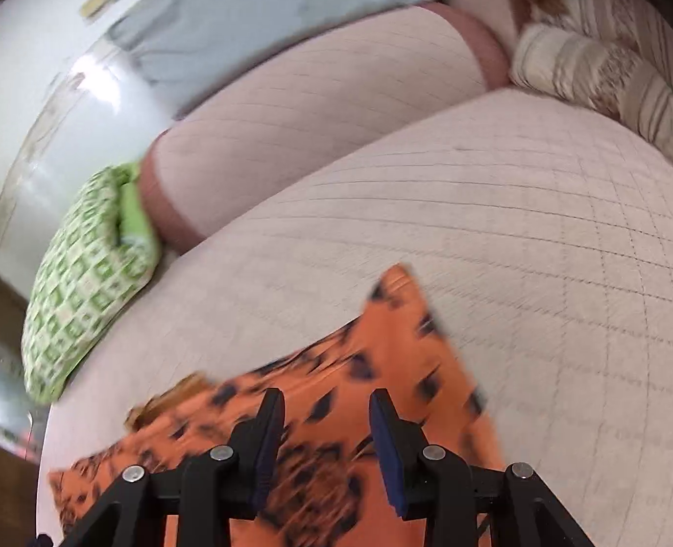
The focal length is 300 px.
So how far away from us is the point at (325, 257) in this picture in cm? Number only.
30.8
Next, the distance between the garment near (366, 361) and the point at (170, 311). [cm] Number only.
34.3
